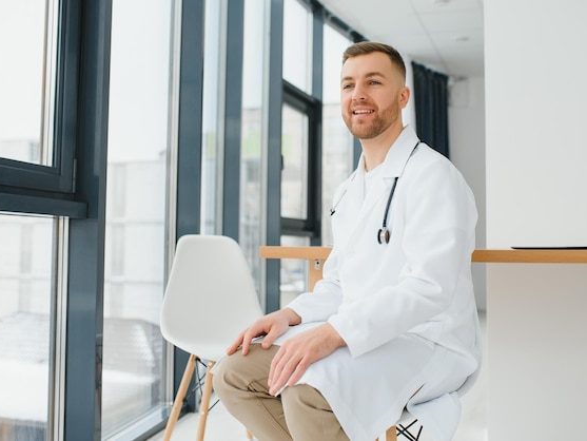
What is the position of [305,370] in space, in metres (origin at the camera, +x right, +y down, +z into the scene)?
(0.02, 0.27, 1.07)

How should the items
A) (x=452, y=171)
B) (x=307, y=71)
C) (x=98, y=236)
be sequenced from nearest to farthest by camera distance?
1. (x=452, y=171)
2. (x=98, y=236)
3. (x=307, y=71)

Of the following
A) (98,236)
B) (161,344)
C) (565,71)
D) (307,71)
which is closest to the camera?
(98,236)

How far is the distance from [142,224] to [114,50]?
687mm

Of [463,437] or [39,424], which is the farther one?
[463,437]

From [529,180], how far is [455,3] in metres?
2.71

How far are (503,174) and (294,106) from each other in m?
2.27

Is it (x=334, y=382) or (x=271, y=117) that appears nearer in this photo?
(x=334, y=382)

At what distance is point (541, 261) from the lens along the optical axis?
1631 mm

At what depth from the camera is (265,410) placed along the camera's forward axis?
1200mm

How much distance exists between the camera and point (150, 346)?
2.51 m

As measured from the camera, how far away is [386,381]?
3.60 feet

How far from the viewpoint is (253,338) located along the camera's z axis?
4.21 feet

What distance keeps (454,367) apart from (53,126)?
4.48 ft

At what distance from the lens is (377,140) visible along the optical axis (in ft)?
4.71

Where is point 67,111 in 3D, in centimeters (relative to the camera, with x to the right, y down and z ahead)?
(-70, -34, 184)

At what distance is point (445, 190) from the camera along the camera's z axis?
120 cm

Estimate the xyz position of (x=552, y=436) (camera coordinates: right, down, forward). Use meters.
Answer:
(0.95, 0.79, 2.17)

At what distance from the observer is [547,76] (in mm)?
2227

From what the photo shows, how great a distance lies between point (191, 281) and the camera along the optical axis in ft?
6.87

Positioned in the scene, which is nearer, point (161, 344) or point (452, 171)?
point (452, 171)

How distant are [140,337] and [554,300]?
1.61 m

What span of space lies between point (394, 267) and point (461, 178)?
0.77ft
